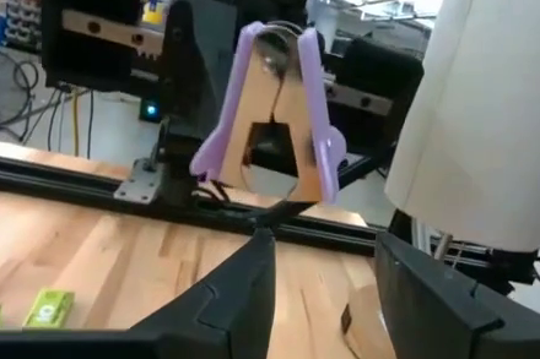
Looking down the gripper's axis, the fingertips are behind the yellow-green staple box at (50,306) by 0.19 m.
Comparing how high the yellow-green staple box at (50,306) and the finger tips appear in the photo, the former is lower.
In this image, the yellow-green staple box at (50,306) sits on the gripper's left.
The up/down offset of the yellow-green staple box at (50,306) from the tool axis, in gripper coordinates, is 0.17 m down.
